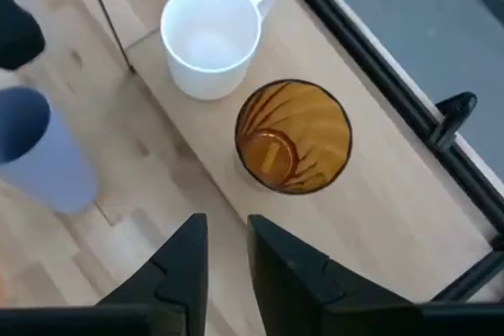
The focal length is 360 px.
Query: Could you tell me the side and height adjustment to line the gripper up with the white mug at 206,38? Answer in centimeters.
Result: That's 0.6 cm to the left and 5.2 cm up.
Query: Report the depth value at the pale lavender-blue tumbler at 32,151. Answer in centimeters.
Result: 27.1 cm from the camera.
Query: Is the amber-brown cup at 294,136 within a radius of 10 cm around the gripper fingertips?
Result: No.
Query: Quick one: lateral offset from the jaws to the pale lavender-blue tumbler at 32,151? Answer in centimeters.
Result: Close to 13.9 cm to the left.
